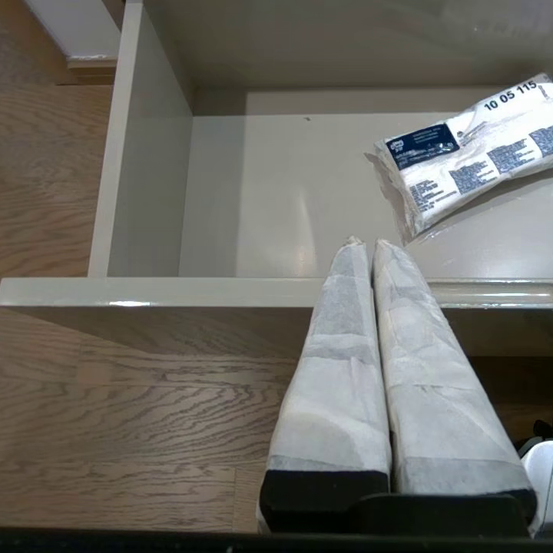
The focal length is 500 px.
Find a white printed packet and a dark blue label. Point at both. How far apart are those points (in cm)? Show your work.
White printed packet: pixel (520, 135), depth ≈ 50.3 cm
Dark blue label: pixel (418, 147), depth ≈ 52.3 cm
Difference across the image ≈ 9.9 cm
Depth difference = 52.3 − 50.3 = 2.0 cm
Distance = √(difference across the image² + depth difference²) = √(9.9² + 2.0²) = 10.1 cm
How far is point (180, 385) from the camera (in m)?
0.888
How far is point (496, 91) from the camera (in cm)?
57.0
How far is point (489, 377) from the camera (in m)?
0.869
